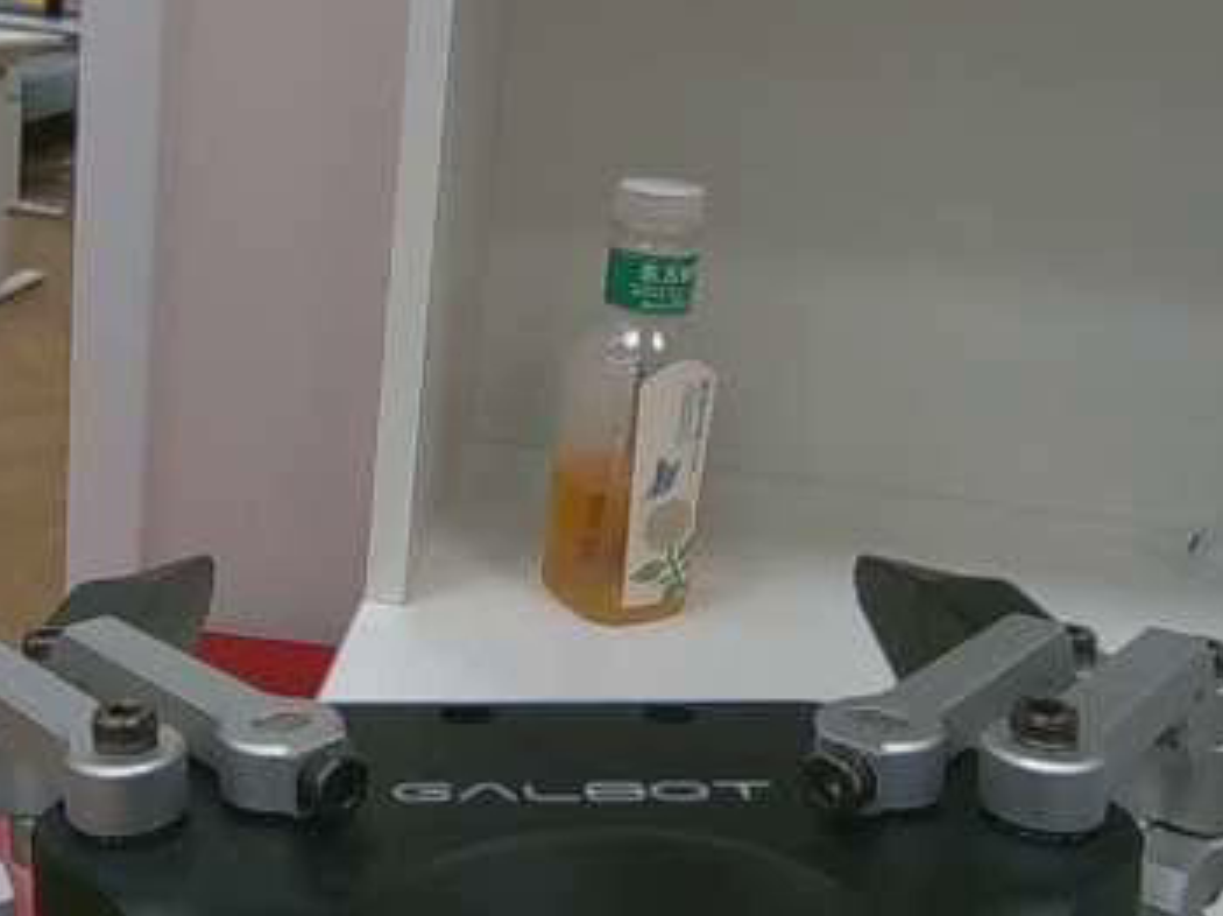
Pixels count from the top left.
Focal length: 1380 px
The estimate for the length of the small juice bottle is 20.6 cm.
The span of the small juice bottle from edge to edge is 6.8 cm.
